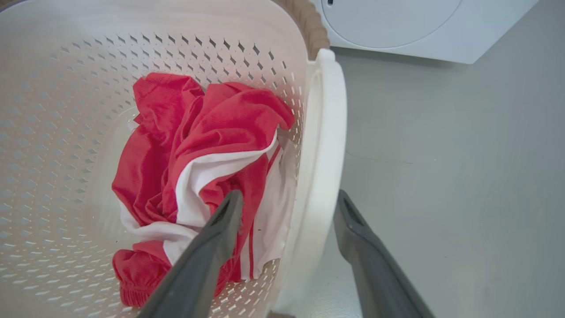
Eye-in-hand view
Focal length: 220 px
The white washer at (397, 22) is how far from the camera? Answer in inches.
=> around 7 in
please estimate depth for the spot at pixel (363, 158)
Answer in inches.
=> around 10 in
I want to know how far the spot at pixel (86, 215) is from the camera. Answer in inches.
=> around 9 in
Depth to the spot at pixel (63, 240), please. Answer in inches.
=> around 8 in
